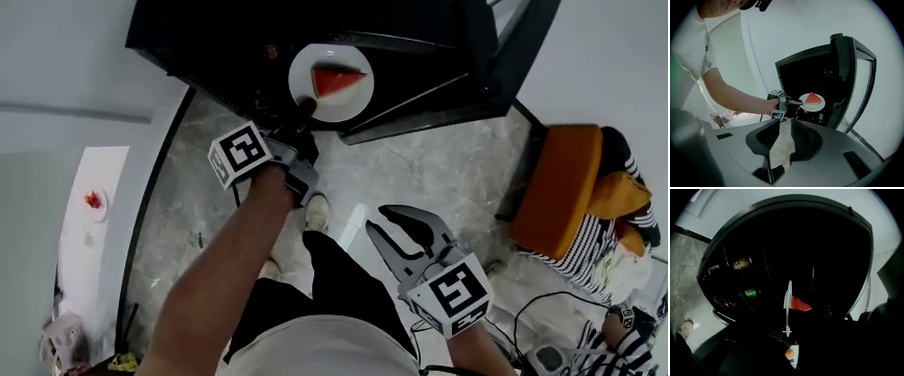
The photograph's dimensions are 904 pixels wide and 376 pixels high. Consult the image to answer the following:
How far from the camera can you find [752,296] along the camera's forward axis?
0.36 metres

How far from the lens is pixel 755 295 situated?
357 millimetres

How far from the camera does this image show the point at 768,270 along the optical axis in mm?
356

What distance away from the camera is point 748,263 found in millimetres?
303

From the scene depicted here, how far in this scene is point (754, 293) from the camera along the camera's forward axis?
0.35 m

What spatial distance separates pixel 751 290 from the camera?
0.36 m

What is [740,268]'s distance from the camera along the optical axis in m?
0.29
